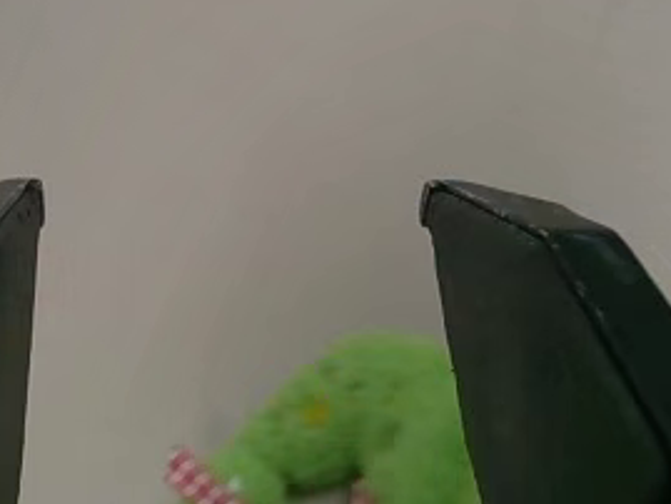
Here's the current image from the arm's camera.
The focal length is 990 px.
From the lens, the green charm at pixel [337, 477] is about 22 centimetres away.
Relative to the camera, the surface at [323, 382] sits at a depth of 23 centimetres.
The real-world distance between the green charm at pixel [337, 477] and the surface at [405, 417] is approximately 2 centimetres.
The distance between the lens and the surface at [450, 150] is 26 centimetres.
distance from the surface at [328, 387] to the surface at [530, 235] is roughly 15 centimetres
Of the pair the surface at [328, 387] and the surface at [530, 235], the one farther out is the surface at [328, 387].
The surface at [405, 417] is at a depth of 22 centimetres.
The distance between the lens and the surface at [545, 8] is 28 centimetres.
